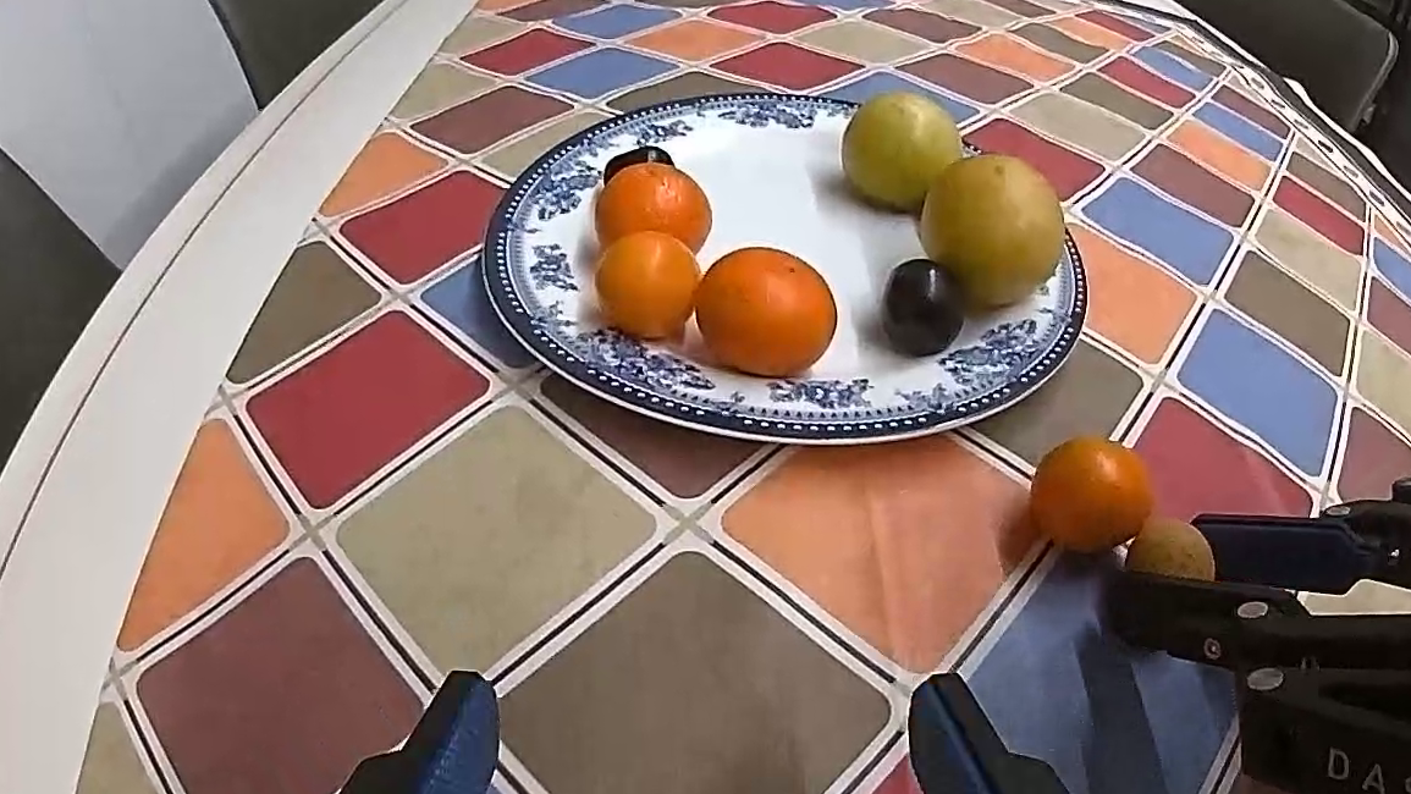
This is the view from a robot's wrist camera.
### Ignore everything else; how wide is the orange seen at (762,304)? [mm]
around 40 mm

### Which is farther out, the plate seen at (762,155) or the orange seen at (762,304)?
the plate

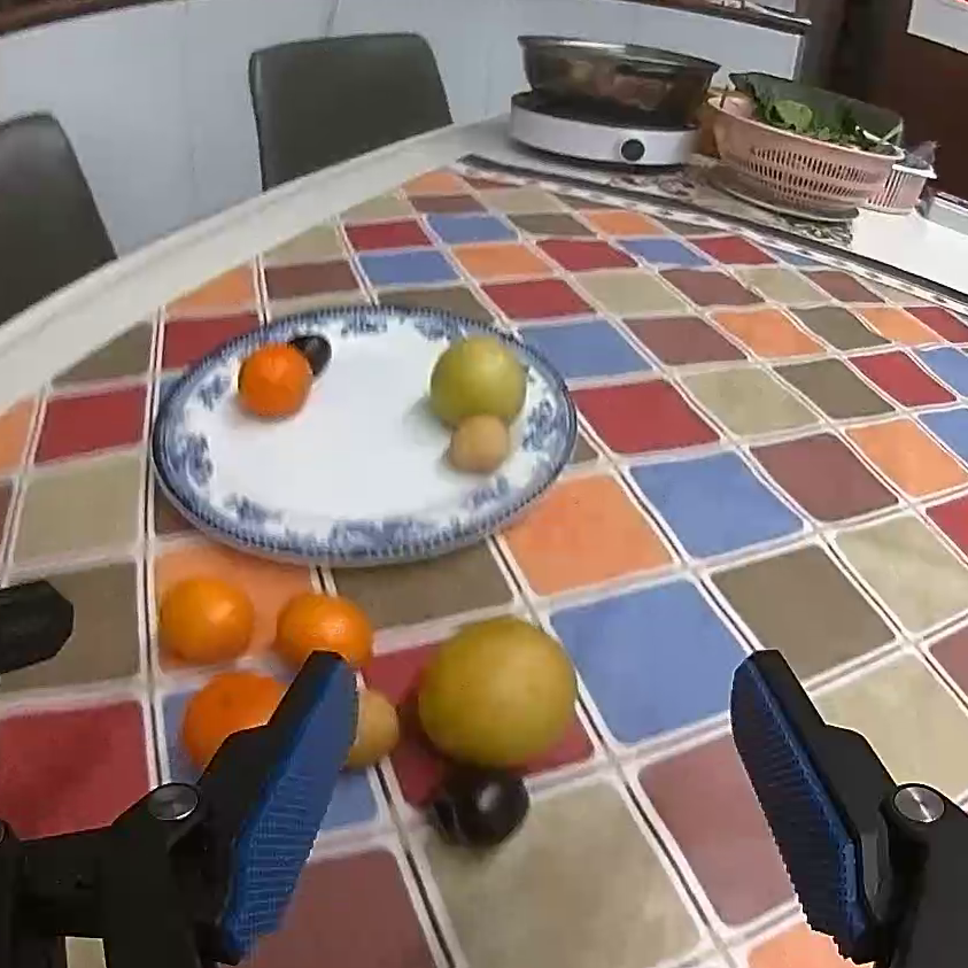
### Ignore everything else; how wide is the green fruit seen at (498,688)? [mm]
around 47 mm

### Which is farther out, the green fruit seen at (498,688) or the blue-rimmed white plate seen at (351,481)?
the blue-rimmed white plate

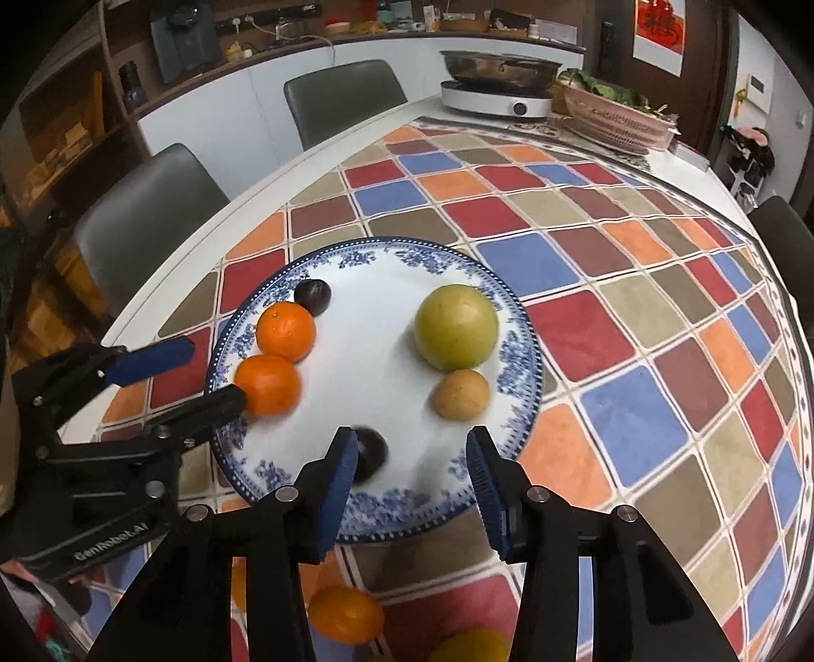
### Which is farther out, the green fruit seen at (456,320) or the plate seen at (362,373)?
the plate

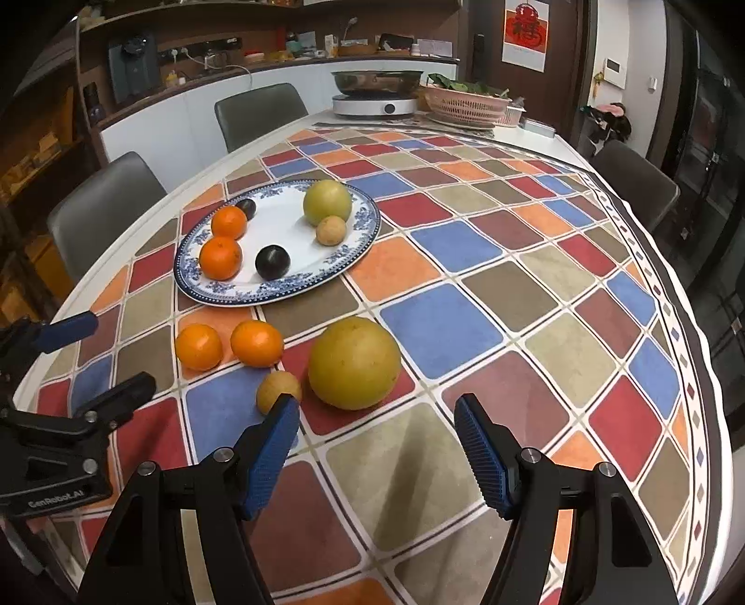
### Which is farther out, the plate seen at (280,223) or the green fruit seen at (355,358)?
the plate

